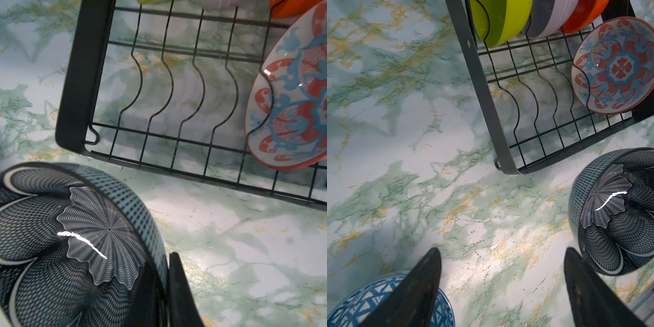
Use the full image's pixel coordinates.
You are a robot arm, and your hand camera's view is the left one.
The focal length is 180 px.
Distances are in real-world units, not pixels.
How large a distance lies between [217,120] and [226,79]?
4.7 cm

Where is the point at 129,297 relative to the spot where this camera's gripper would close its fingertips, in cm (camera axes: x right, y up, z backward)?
(-1.8, -3.2, -2.4)

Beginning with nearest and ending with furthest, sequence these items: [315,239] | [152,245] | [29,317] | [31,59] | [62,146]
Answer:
[152,245], [29,317], [62,146], [315,239], [31,59]

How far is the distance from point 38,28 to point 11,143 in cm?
15.5

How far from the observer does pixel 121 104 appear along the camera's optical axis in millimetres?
232

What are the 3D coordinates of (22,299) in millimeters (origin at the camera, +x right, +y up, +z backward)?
(-88, -79, -111)

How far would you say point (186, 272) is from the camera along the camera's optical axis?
8.90 inches

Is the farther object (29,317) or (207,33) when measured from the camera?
(207,33)

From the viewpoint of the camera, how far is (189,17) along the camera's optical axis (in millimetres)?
224

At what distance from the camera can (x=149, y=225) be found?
7.8 centimetres

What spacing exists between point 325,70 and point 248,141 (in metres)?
0.085

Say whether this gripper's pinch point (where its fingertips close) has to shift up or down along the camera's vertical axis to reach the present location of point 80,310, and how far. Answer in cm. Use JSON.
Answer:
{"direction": "down", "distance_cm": 4.4}

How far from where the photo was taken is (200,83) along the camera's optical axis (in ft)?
0.733

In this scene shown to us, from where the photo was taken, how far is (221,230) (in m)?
0.224

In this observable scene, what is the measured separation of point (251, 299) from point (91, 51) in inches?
12.35

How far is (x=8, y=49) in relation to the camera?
0.814 feet

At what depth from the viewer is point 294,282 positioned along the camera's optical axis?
0.218 m

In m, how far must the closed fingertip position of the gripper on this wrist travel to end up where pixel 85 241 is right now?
0.068

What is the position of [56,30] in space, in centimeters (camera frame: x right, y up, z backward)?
(-14.8, 17.2, -24.3)

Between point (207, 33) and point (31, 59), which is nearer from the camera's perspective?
point (207, 33)

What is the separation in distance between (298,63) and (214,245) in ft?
0.655

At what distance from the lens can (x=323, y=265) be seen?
217 mm

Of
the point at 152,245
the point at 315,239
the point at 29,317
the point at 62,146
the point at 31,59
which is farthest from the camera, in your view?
the point at 31,59

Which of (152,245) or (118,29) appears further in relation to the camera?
(118,29)

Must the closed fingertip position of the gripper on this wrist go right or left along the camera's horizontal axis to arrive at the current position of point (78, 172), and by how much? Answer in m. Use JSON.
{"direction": "left", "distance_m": 0.035}

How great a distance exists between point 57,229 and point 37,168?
2.39 inches

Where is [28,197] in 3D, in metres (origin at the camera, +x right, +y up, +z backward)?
(-0.084, -0.019, -0.110)
